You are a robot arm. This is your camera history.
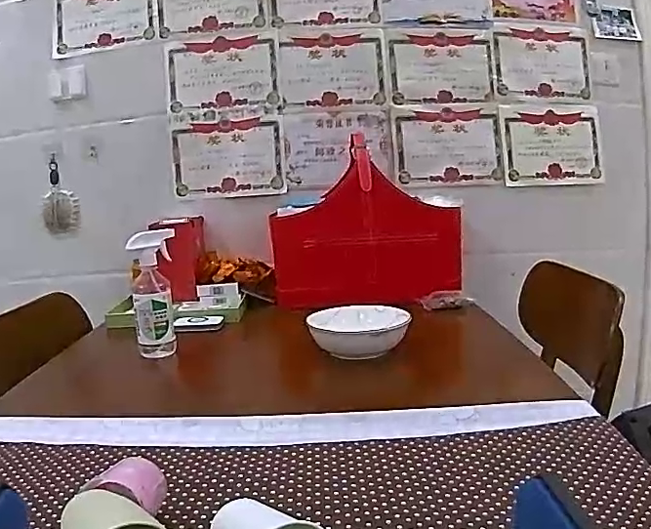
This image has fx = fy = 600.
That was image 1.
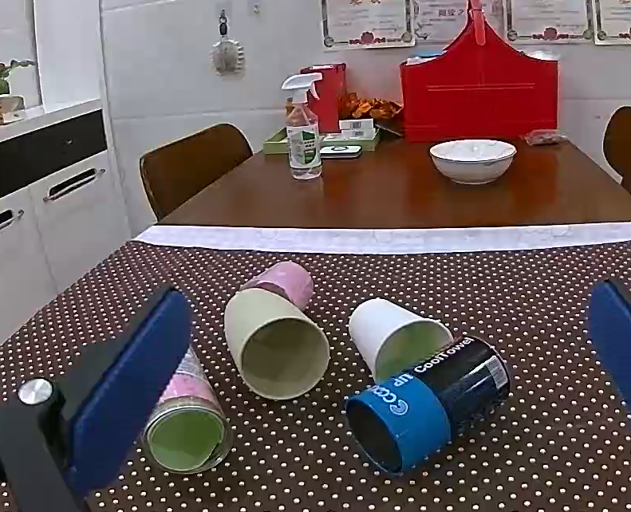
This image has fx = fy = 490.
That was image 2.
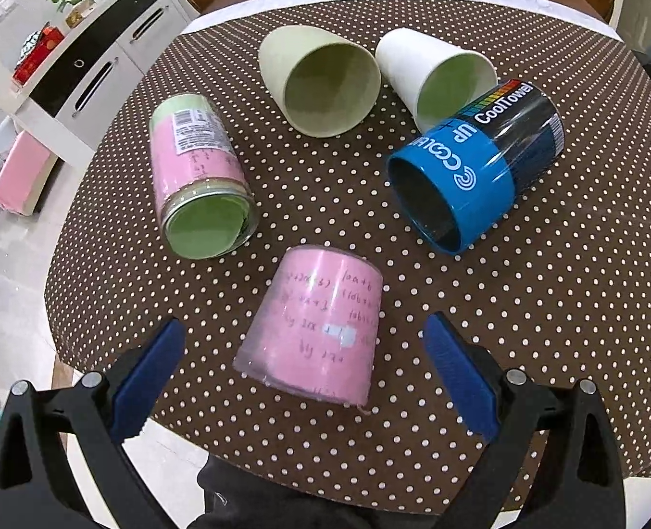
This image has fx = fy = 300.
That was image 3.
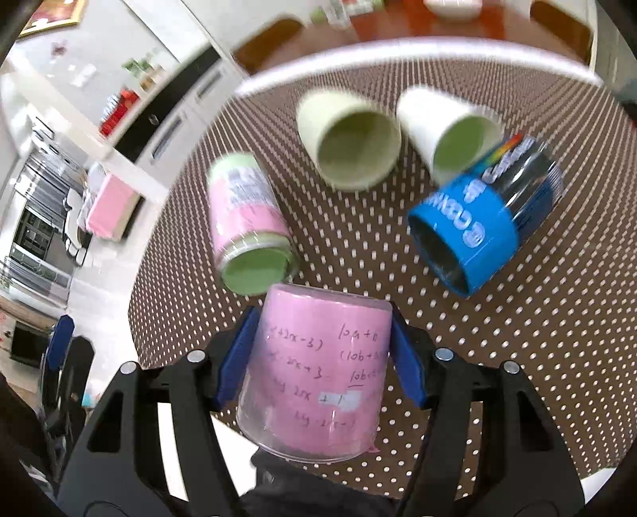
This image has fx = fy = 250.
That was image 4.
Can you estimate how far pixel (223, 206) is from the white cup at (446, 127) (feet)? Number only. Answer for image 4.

0.6

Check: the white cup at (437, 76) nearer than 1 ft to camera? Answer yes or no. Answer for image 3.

yes

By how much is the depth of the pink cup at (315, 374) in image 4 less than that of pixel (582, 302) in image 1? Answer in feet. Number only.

3.4

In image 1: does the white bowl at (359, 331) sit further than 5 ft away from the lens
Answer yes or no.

no

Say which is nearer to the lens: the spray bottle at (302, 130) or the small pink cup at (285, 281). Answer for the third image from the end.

small pink cup

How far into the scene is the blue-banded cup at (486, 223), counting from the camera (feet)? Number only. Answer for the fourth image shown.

0.4

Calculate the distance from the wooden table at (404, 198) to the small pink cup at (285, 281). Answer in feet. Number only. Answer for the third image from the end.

1.4

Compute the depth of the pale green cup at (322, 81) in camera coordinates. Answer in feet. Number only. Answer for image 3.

0.7

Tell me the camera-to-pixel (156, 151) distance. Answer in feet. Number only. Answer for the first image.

4.8

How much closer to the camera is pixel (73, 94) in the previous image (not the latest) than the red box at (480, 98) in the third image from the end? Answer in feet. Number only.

1.7

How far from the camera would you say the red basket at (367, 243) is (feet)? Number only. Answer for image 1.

4.3

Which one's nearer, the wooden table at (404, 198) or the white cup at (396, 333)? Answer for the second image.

white cup

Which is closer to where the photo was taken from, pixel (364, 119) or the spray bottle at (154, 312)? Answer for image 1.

spray bottle at (154, 312)

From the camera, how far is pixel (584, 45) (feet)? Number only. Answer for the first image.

4.7

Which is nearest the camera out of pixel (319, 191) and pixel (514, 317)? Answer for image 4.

pixel (514, 317)

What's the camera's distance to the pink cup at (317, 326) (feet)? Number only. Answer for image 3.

0.4

